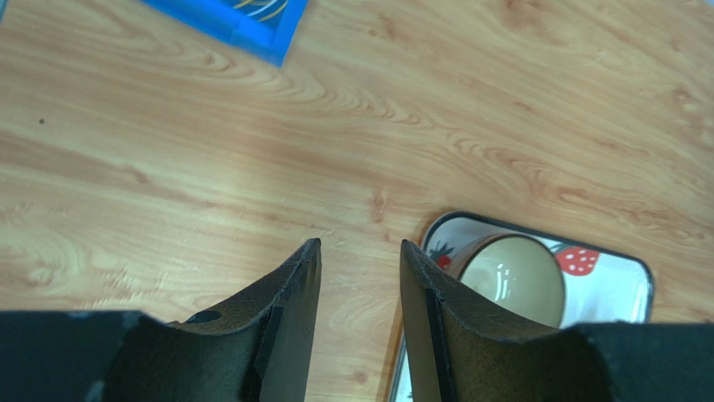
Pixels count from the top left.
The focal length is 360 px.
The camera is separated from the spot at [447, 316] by 76 mm.
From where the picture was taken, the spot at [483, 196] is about 406 mm away.
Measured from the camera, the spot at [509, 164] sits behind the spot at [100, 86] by 133 mm.
